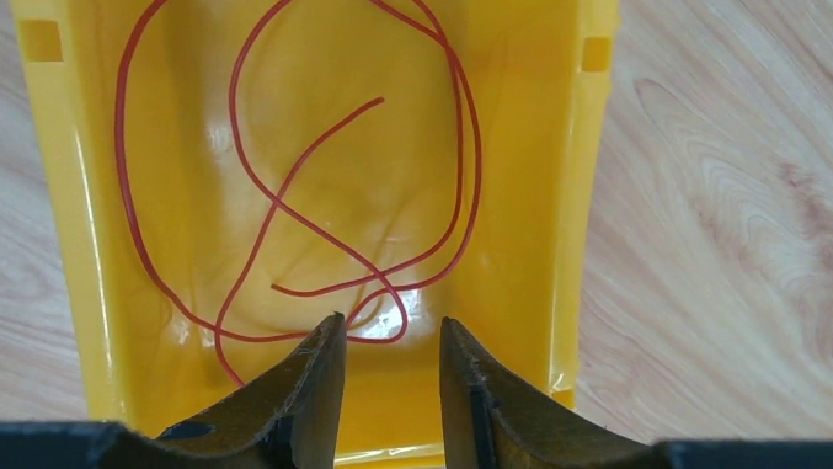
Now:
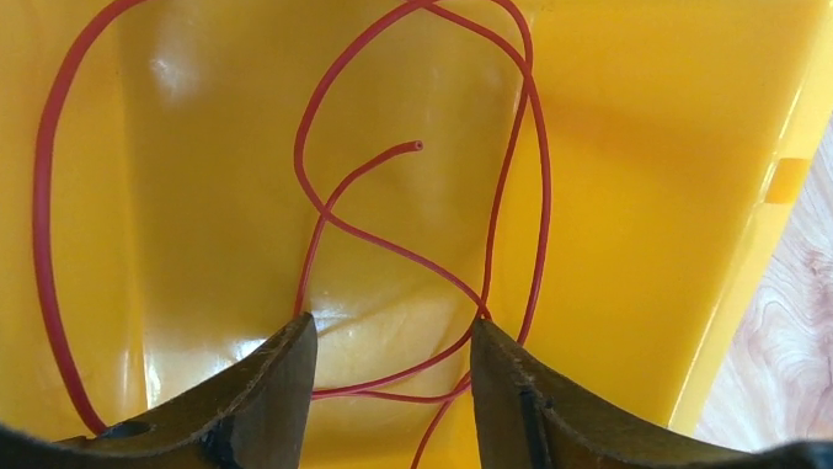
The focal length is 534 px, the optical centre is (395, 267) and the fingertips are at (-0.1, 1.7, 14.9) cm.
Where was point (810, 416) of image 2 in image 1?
[832, 336]
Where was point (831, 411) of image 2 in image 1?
out of view
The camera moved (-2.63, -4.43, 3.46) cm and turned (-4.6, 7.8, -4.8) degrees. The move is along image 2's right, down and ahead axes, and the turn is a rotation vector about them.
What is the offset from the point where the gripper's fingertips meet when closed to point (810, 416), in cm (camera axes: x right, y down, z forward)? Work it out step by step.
Same point in image 1: (832, 336)
Lens distortion: small
With the camera's turn undone = (832, 336) rotated by (4.6, -7.8, 4.8) degrees = (714, 318)
Parallax in y = 318 - 416 = -98 px
Pixels from centre = 318 - 267 = 51 px
Depth = (focal length × move down - pixels from centre × move ahead) / parallax = (534 × (-4.43) - 51 × 3.46) / (-98) = (-2365.62 - 176.46) / (-98) = -2542.08 / (-98) = 25.9 cm
Right of the camera ≈ 20.4 cm
Down from the camera ≈ 7.4 cm
Offset = (right, down, depth) - fingertips = (20.4, 7.4, 25.9) - (-0.1, 1.7, 14.9) = (20.5, 5.7, 11.0) cm
Between the fingers? no
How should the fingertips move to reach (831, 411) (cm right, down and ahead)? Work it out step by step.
Same point in image 1: out of view, so can't triangulate
Depth by eye ≈ 26.4 cm
Right of the camera ≈ 21.9 cm
Down from the camera ≈ 7.3 cm
Offset = (right, down, depth) - fingertips = (21.9, 7.3, 26.4) - (-0.1, 1.7, 14.9) = (22.0, 5.6, 11.5) cm
Between the fingers? no
